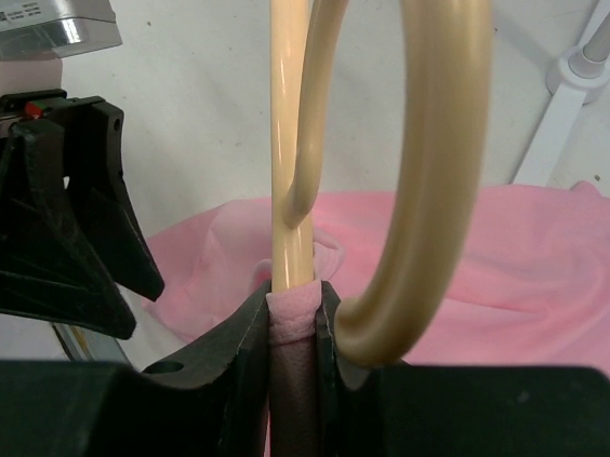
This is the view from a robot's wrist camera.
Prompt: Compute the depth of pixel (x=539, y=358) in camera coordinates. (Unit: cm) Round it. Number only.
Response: 37

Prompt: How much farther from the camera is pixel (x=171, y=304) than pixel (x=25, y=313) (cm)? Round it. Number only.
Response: 18

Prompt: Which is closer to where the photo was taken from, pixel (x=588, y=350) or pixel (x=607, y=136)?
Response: pixel (x=588, y=350)

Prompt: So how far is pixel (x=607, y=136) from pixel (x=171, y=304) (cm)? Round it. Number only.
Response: 48

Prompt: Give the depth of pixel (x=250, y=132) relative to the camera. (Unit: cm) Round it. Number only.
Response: 46

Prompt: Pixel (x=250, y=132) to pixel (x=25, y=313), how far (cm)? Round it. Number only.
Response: 29

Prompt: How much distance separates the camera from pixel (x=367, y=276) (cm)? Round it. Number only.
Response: 40

